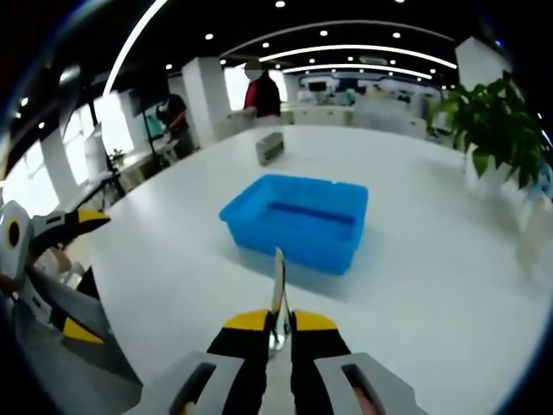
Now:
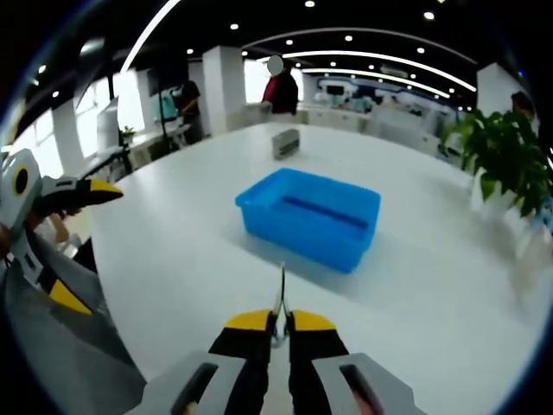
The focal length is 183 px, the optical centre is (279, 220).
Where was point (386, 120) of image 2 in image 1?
[371, 110]
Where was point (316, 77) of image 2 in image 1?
[297, 76]
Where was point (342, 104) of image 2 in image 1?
[326, 99]
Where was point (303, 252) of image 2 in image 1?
[293, 259]
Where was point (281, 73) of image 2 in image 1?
[260, 77]
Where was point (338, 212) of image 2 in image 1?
[326, 211]
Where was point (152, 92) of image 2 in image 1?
[136, 112]
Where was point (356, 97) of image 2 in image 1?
[339, 90]
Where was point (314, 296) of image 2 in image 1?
[307, 303]
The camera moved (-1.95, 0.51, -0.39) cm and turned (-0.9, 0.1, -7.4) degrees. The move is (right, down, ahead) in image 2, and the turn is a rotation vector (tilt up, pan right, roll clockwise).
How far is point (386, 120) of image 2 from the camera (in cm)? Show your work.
Same point in image 1: (371, 110)
Lens distortion: too large to triangulate
Estimated depth: about 117.7 cm
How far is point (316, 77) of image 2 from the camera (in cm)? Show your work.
Same point in image 1: (297, 76)
Lens distortion: too large to triangulate
Estimated depth: about 434.2 cm
